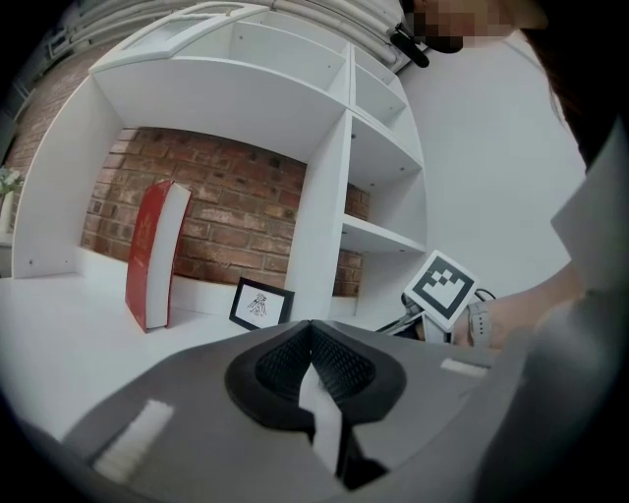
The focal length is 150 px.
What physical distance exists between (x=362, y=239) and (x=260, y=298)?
0.259 meters

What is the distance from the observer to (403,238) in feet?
0.907

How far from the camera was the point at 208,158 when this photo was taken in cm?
38.7

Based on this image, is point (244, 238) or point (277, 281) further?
point (277, 281)

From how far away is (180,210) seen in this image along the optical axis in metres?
0.214

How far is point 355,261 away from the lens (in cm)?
62.3

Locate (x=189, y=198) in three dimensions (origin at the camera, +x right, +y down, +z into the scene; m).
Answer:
(-0.238, -0.098, 0.228)

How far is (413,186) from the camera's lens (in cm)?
36.7

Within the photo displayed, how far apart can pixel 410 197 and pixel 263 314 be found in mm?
498

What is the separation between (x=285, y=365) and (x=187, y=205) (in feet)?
1.024

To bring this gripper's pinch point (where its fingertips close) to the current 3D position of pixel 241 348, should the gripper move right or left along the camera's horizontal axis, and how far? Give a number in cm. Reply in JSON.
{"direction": "left", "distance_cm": 4.5}

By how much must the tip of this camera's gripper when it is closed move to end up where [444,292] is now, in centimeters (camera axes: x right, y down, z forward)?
(12.6, -1.0, 0.9)

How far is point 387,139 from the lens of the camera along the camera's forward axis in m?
0.285

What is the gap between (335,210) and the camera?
0.704 feet

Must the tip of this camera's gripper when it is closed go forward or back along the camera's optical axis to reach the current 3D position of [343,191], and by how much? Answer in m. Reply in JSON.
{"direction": "forward", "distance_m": 0.110}

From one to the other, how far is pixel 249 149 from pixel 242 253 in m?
0.369

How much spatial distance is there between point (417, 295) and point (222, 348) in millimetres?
173

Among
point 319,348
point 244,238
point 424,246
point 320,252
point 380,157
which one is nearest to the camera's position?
point 319,348

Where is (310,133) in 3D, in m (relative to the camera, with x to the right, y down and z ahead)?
(-0.008, -0.305, 0.329)

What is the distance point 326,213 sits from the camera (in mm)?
240

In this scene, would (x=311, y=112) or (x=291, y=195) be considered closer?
(x=311, y=112)

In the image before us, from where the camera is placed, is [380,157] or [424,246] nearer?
[424,246]

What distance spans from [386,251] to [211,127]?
2.029 ft

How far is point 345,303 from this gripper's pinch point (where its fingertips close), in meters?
0.413

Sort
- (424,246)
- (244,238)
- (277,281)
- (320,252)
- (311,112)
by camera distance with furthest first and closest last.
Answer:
1. (277,281)
2. (244,238)
3. (424,246)
4. (311,112)
5. (320,252)

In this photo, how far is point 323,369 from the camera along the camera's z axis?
3.37 inches

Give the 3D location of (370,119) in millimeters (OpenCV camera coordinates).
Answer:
(131, -301, 264)
